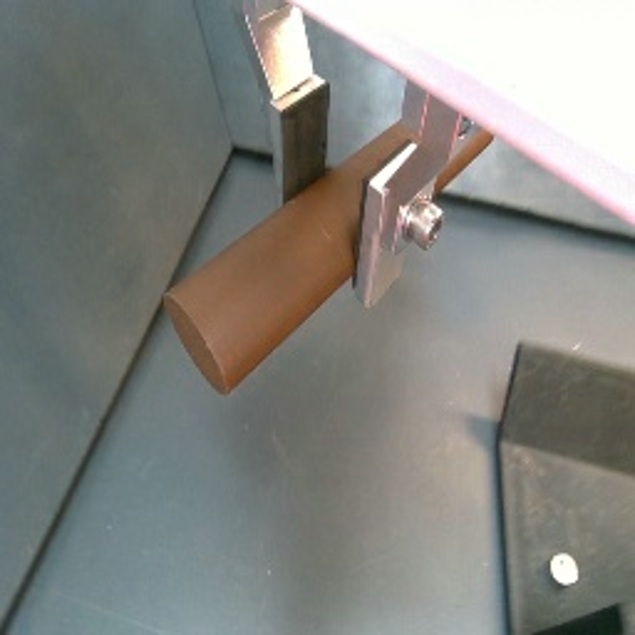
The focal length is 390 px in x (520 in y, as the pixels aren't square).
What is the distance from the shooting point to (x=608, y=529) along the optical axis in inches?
7.28

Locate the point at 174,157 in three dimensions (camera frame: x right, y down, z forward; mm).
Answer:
(-94, -85, 268)

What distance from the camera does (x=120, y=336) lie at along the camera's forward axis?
0.217m

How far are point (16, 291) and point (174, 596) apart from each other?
0.427 feet

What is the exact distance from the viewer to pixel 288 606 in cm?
17.2

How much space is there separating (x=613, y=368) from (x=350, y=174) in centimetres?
15.3

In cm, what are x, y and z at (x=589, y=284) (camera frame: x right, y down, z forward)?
(19.6, -1.9, 27.0)

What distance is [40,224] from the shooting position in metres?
0.196

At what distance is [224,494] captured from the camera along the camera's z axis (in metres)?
0.194

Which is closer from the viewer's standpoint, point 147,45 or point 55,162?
point 55,162

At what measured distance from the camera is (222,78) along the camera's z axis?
31.5cm

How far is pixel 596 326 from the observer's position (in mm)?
252

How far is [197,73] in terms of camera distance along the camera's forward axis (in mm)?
298

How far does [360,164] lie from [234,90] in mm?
195

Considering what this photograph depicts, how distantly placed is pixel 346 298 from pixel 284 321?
130mm

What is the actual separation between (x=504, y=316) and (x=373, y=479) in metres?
0.127

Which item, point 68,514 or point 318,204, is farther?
point 68,514

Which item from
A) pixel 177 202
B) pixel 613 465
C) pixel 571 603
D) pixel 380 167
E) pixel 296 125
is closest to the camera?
pixel 380 167

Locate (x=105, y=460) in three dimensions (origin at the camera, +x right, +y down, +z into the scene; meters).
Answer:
(-0.106, 0.054, 0.200)

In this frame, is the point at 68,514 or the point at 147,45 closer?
the point at 68,514

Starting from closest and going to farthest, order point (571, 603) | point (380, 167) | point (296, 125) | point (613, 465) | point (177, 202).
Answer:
point (380, 167)
point (296, 125)
point (571, 603)
point (613, 465)
point (177, 202)

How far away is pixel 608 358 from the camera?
241 millimetres

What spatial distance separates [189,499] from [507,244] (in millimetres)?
251
